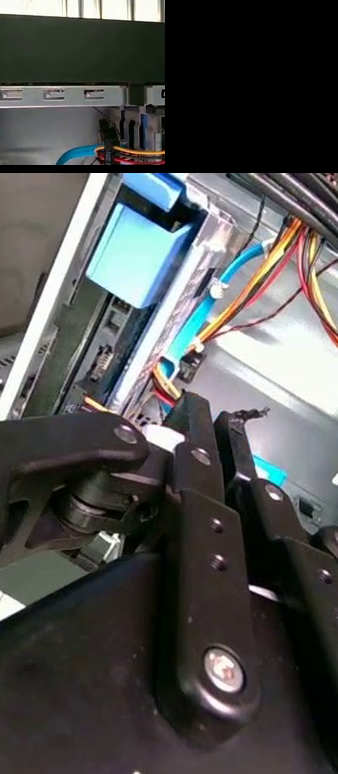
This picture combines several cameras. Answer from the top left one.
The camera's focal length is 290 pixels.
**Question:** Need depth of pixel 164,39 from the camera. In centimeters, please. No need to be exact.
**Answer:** Somewhere near 17 cm.

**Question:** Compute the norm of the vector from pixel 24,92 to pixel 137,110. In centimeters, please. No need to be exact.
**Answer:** About 11 cm, straight-line.

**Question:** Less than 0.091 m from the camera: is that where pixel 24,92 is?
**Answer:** no

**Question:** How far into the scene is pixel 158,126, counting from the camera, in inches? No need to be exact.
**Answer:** 8 in.

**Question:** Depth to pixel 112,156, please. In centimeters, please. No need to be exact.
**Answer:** The depth is 18 cm.

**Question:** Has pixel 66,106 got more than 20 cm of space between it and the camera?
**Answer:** no

